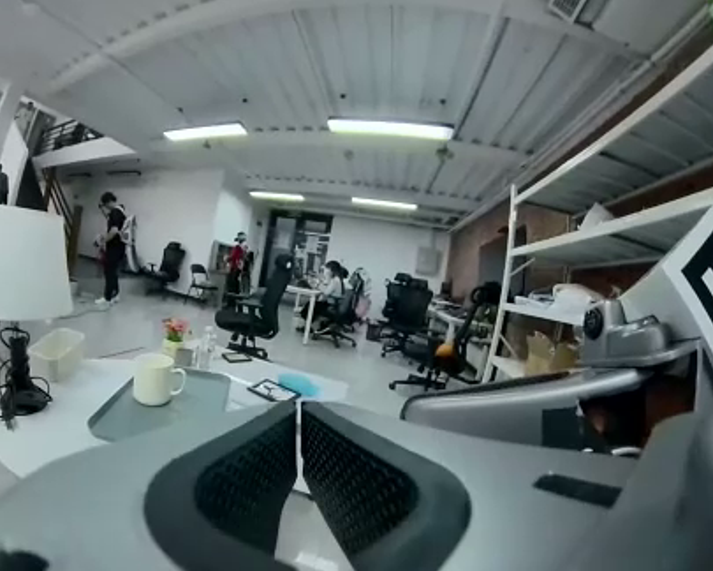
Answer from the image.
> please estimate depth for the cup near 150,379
Approx. 40.7 cm.
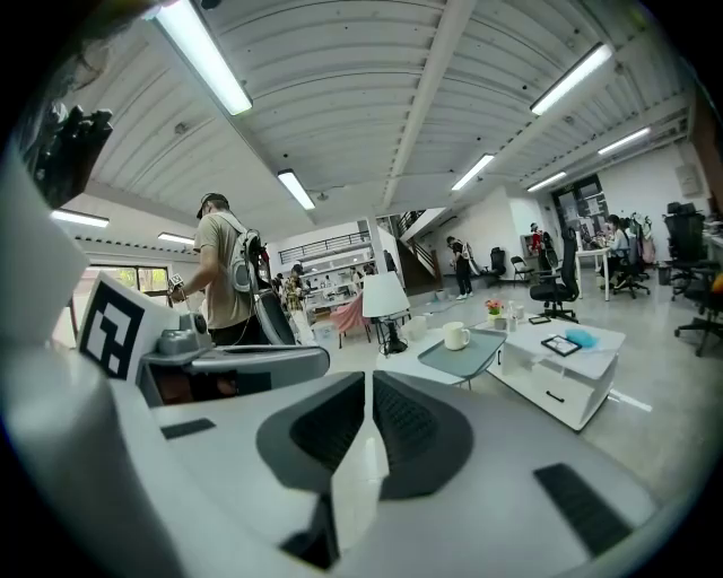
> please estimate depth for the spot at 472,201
Approx. 451.5 cm.
